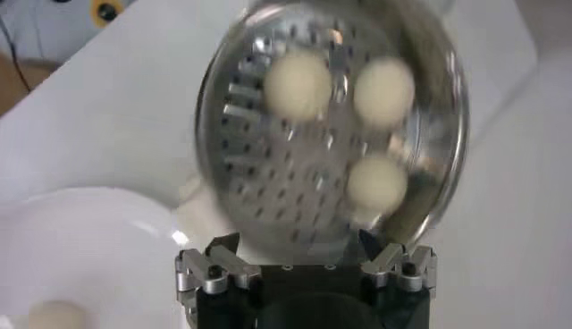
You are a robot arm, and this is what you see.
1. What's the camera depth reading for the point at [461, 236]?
It's 0.637 m away.
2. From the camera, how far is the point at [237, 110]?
0.315 m from the camera.
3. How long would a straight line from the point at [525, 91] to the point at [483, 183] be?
It's about 0.229 m.
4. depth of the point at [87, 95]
I'd estimate 0.393 m.
